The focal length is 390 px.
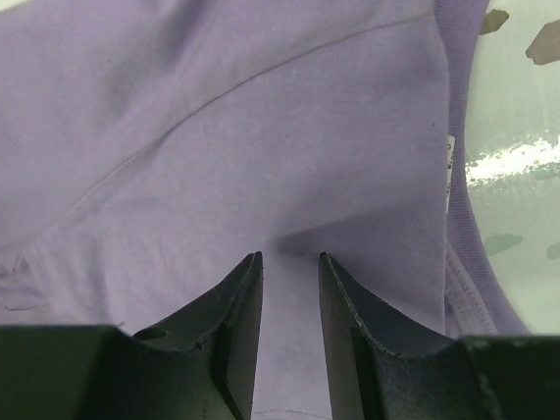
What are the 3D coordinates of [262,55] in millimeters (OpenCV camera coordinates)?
(-6, -52, 130)

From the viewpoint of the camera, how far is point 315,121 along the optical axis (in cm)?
13.7

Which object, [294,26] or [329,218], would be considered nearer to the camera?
[294,26]

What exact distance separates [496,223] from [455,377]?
0.403ft

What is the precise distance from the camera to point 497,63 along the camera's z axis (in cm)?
12.1

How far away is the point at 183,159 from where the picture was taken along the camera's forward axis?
0.158m

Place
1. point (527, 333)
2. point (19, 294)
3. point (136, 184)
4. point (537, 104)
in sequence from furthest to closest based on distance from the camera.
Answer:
point (19, 294) > point (136, 184) > point (527, 333) > point (537, 104)

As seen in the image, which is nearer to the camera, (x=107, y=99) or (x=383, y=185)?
(x=383, y=185)

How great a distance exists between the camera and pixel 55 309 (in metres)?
0.208

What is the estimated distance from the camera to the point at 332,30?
0.120 metres

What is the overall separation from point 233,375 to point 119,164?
0.126 m

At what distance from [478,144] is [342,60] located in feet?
0.179

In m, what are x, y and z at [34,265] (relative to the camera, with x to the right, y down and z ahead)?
(-0.127, 0.029, 0.201)

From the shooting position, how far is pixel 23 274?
0.204 meters

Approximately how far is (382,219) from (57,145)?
0.490 feet

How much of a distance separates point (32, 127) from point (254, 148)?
0.348 feet

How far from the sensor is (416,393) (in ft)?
0.138

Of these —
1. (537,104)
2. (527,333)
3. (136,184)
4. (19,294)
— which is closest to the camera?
(537,104)

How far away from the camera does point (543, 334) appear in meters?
0.143

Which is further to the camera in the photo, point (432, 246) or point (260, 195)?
point (260, 195)

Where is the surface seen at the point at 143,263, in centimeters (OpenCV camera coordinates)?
(-6.5, 2.6, 18.7)

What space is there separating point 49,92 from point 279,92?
9.8 centimetres

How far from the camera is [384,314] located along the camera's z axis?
0.283 feet
